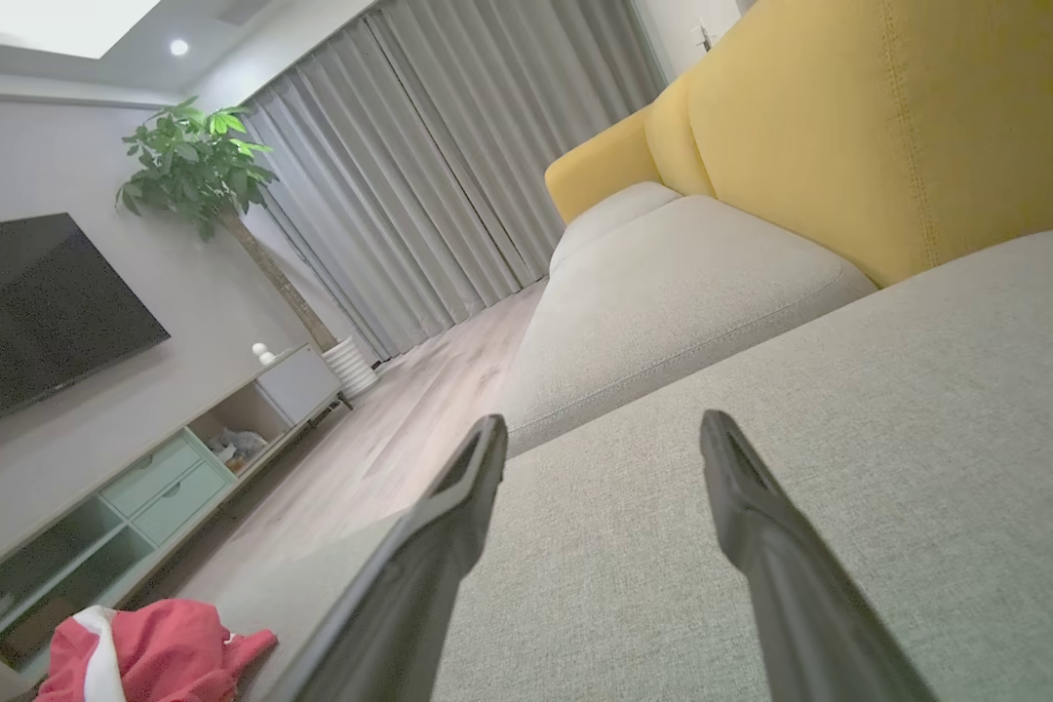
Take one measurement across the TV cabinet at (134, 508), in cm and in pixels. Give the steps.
Actual size: about 34.0 cm
Opposite edges: (108, 480), (173, 551)
Size in pixels = sqrt((173 - 108)^2 + (551 - 480)^2) = 96 px
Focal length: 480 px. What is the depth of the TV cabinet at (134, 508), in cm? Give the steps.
Depth = focal length * actual size / size in pixels = 480 * 34.0 / 96 = 170.0 cm
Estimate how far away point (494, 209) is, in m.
3.462
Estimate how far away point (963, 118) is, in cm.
43.9
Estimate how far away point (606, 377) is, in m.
0.622
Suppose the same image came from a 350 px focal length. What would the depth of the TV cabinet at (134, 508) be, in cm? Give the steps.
Depth = focal length * actual size / size in pixels = 350 * 34.0 / 96 = 124.0 cm
